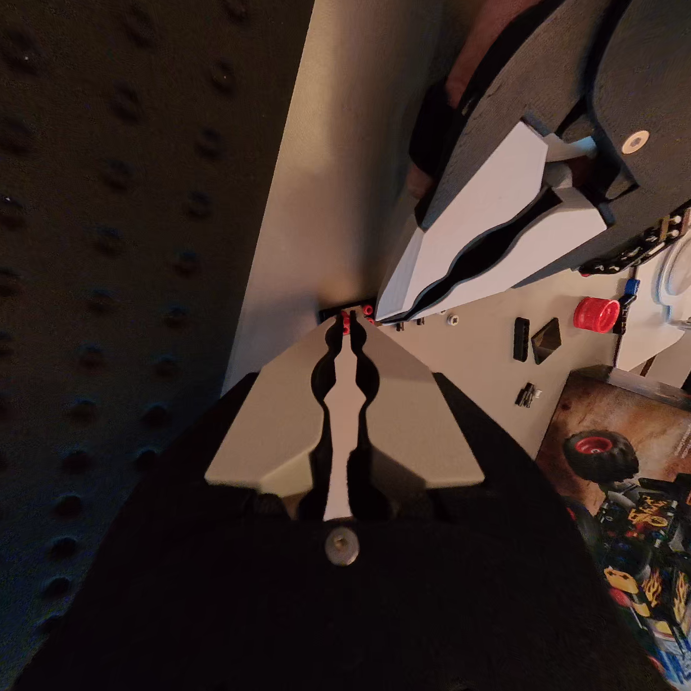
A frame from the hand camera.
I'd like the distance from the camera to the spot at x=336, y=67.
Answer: 13.0cm
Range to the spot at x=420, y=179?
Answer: 13.6cm
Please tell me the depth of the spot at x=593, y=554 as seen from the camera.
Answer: 27.3cm
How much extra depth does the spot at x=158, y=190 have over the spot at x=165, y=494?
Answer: 4.2cm
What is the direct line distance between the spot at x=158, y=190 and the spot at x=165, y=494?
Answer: 9.9cm
